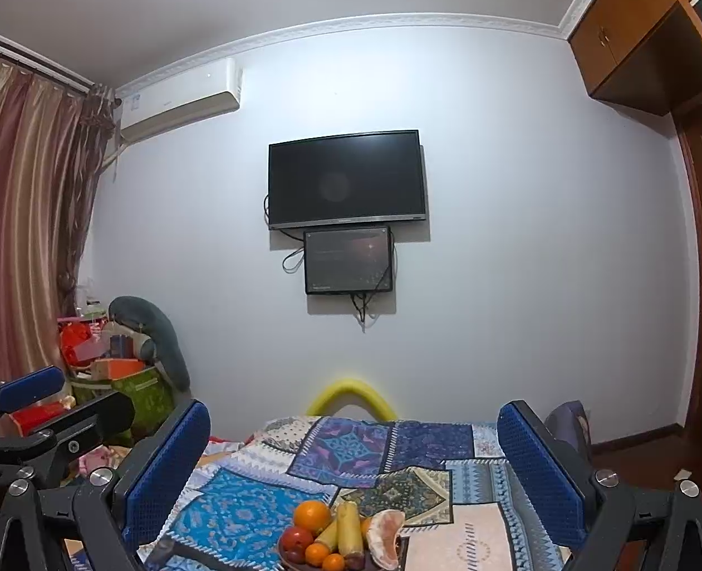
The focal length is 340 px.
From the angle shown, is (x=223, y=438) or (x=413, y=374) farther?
(x=223, y=438)

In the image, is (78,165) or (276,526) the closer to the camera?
(276,526)

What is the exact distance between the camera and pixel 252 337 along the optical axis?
1.655 metres

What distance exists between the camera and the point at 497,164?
4.870 ft

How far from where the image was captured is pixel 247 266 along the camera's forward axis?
65.42 inches

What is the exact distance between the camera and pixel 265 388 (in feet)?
5.396

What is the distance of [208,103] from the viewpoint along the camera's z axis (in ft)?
5.289

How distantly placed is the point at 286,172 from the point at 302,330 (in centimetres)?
75.7

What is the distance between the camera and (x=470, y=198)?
1.506 meters

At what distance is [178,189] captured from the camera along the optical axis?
5.679 ft

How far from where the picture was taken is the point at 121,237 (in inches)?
70.38

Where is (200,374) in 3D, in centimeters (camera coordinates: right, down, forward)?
(-81.4, 46.8, 169.0)

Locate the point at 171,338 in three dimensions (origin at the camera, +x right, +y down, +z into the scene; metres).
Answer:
(-0.936, 0.266, 1.608)

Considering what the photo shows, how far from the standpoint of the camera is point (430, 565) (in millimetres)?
371

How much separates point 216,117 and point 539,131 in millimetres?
1749

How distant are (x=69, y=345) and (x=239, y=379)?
971 millimetres

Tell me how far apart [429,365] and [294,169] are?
1114 millimetres

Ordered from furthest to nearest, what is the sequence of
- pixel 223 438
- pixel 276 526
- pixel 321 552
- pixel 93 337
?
pixel 223 438 → pixel 93 337 → pixel 276 526 → pixel 321 552

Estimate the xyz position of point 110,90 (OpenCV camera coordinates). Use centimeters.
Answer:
(-166.6, -140.1, 167.6)

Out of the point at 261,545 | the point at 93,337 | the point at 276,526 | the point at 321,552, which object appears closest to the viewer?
the point at 321,552

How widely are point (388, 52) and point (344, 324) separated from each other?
1.474m

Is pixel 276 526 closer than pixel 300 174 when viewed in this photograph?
Yes

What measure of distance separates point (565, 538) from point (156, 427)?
1.881 metres
